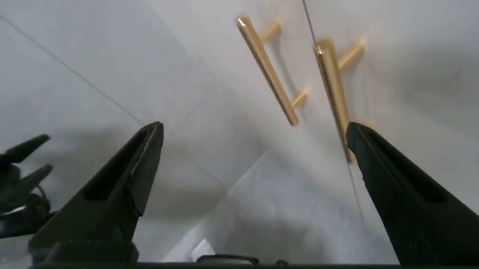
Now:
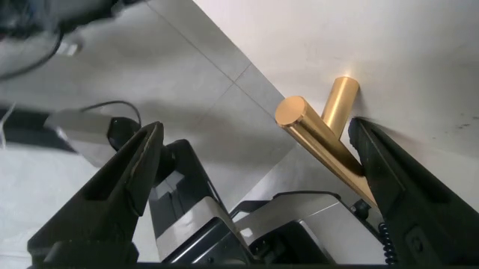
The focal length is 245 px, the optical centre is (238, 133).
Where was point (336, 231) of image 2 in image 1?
out of view
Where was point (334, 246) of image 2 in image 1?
out of view
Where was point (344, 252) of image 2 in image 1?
out of view
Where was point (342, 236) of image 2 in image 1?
out of view
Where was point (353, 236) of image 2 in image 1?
out of view
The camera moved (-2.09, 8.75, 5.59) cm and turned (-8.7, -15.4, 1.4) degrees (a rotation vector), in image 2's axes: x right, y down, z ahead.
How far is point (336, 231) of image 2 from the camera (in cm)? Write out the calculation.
In image 1: out of view, so can't triangulate
Estimated depth: about 70.7 cm
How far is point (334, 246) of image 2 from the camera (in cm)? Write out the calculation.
In image 1: out of view, so can't triangulate
Estimated depth: about 70.8 cm
